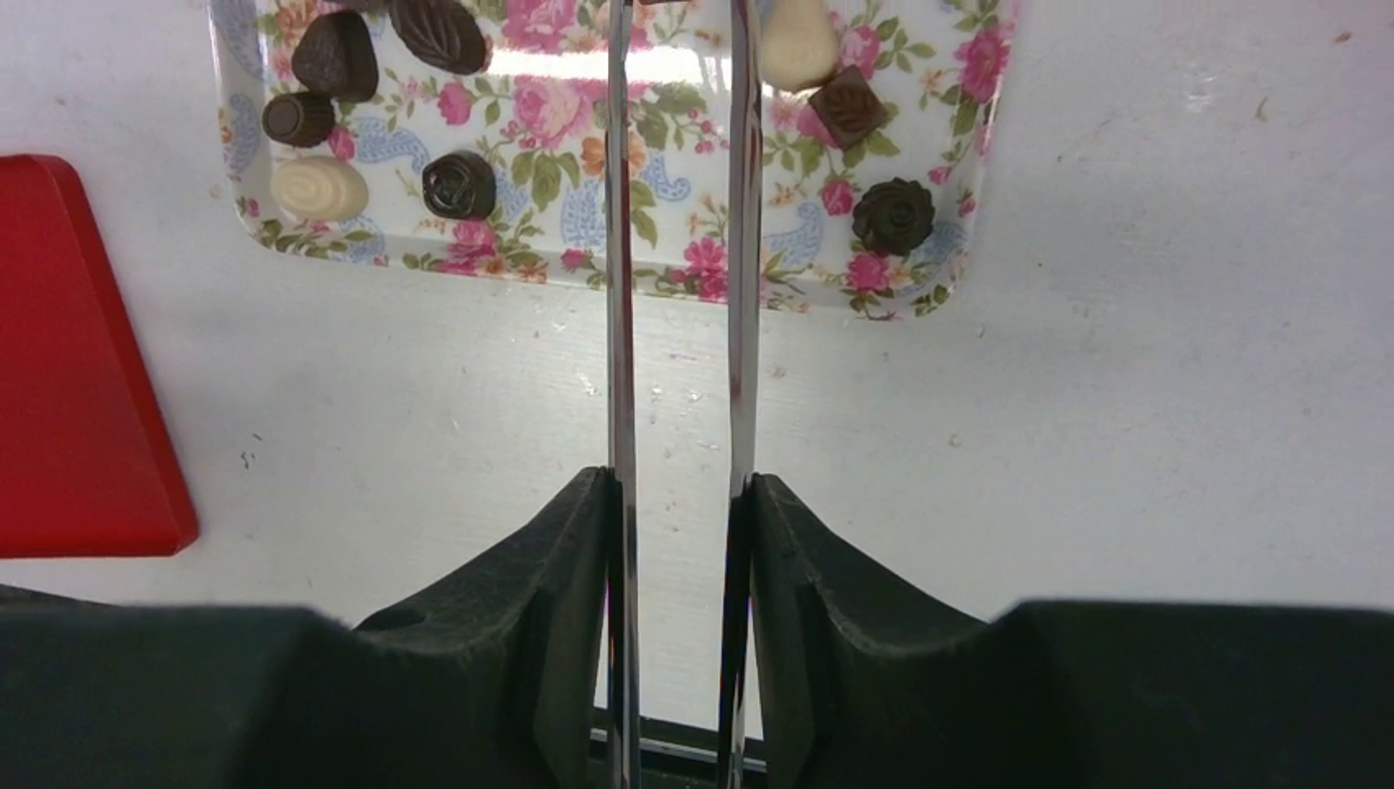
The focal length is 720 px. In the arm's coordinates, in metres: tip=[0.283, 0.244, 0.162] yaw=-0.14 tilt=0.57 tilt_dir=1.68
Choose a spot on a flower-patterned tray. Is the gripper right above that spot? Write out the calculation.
Flower-patterned tray: pixel (520, 114)
Spot straight below the gripper: (742, 321)
Offset right in the picture ≈ -0.088 m
Offset up in the picture ≈ 0.080 m
Picture right, in the arm's axes = (cos(yaw), sin(yaw)) = (cos(-0.14), sin(-0.14)) = (0.990, -0.140)
Picture up, in the arm's axes = (-sin(yaw), cos(yaw)) = (0.140, 0.990)
Move = offset right × picture right + offset up × picture up = -0.088 × (0.990, -0.140) + 0.080 × (0.140, 0.990) = (-0.076, 0.092) m
Goal = tip + move = (0.283, 0.244) + (-0.076, 0.092) = (0.207, 0.336) m
Length of the move = √((-0.076)² + 0.092²) = 0.119 m
Lined up (within 0.02 m)? 0.119 ≥ 0.02, so no
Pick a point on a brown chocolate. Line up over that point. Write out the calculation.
Brown chocolate: pixel (331, 61)
Spot straight below the gripper: (742, 321)
Offset right in the picture ≈ -0.155 m
Offset up in the picture ≈ 0.099 m
Picture right, in the arm's axes = (cos(yaw), sin(yaw)) = (cos(-0.14), sin(-0.14)) = (0.990, -0.140)
Picture up, in the arm's axes = (-sin(yaw), cos(yaw)) = (0.140, 0.990)
Move = offset right × picture right + offset up × picture up = -0.155 × (0.990, -0.140) + 0.099 × (0.140, 0.990) = (-0.140, 0.120) m
Goal = tip + move = (0.283, 0.244) + (-0.140, 0.120) = (0.143, 0.364) m
Length of the move = √((-0.140)² + 0.120²) = 0.184 m
Lined up before moving (within 0.02 m)? 0.184 ≥ 0.02, so no
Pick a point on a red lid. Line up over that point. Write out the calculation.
Red lid: pixel (94, 493)
Spot straight below the gripper: (742, 321)
Offset right in the picture ≈ -0.344 m
Offset up in the picture ≈ -0.105 m
Picture right, in the arm's axes = (cos(yaw), sin(yaw)) = (cos(-0.14), sin(-0.14)) = (0.990, -0.140)
Picture up, in the arm's axes = (-sin(yaw), cos(yaw)) = (0.140, 0.990)
Move = offset right × picture right + offset up × picture up = -0.344 × (0.990, -0.140) + (-0.105) × (0.140, 0.990) = (-0.355, -0.056) m
Goal = tip + move = (0.283, 0.244) + (-0.355, -0.056) = (-0.072, 0.188) m
Length of the move = √((-0.355)² + (-0.056)²) = 0.359 m
Lined up before moving (within 0.02 m)? 0.359 ≥ 0.02, so no
